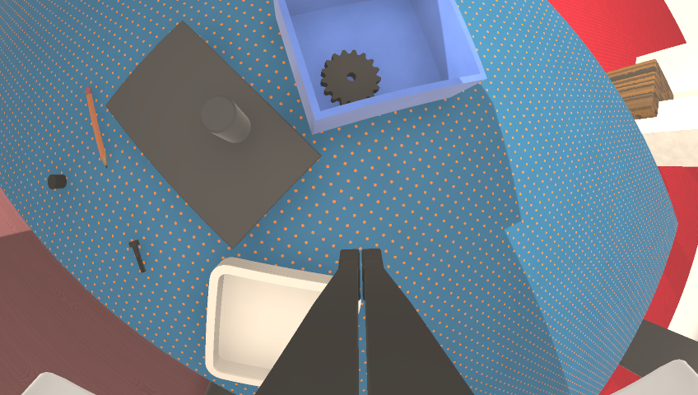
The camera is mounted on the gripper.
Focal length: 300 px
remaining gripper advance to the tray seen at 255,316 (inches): 4.3
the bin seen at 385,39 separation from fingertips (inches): 9.1
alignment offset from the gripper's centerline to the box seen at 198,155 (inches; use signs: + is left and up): +4.9, +1.2
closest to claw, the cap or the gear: gear
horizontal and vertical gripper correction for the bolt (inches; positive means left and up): +8.2, -2.3
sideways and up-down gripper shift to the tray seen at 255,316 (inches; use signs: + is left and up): +3.8, -4.8
